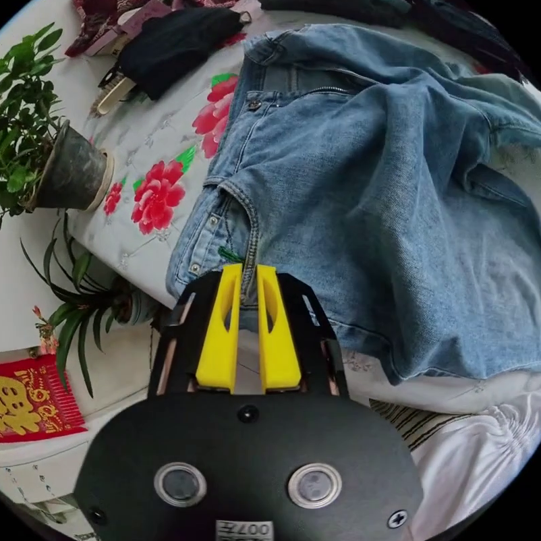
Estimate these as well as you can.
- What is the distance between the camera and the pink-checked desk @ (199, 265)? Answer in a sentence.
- I can't tell, because I don't see any pink-checked desk.
- In terms of distance to the camera, which is greater: the point at (237, 400) or the point at (192, 121)? Tell me briefly.
- The point at (192, 121) is further.
- At which pixel can you see the flowered bed sheet, and how far away, in millimeters?
- (149, 139), 236 millimeters
